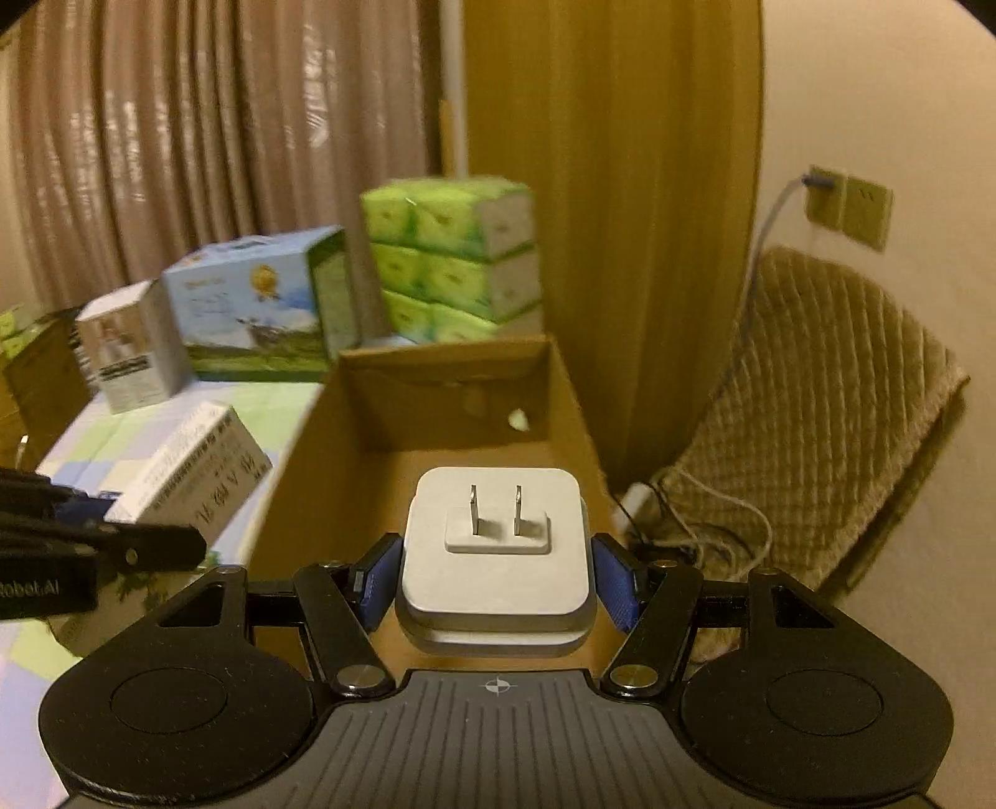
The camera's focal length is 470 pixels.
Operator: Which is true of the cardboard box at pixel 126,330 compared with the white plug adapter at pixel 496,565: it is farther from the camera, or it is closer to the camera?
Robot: farther
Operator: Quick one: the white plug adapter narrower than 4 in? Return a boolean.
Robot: True
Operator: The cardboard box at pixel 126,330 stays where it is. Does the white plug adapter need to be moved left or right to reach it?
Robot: left
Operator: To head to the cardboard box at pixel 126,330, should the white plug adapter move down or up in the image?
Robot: up
